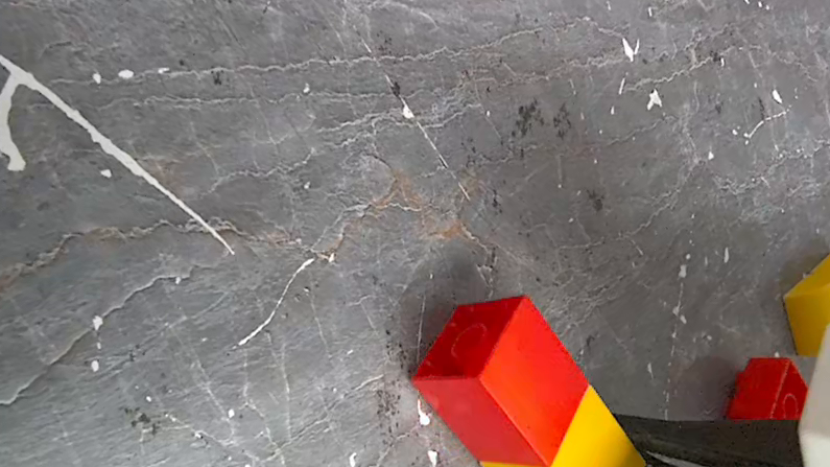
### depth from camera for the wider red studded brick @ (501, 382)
0.202 m

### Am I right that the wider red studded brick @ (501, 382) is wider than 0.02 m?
yes

